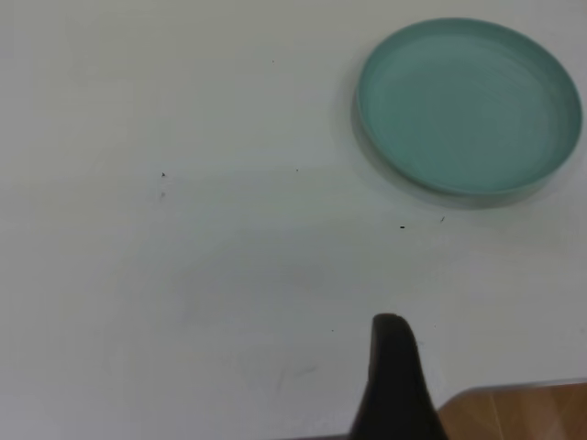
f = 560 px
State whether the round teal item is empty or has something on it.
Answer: Empty
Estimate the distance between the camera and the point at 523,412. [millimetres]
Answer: approx. 411 mm
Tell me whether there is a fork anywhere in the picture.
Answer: No, there isn't.
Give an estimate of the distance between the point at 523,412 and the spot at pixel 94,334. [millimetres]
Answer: approx. 323 mm
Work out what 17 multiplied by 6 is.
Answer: 102
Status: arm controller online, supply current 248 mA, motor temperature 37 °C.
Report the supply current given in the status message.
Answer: 248 mA
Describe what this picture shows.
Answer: A round teal dish or lid rests on a worn whitish surface with small dark marks, with a dark gripper finger at the bottom and a patch of brown in the lower right corner.
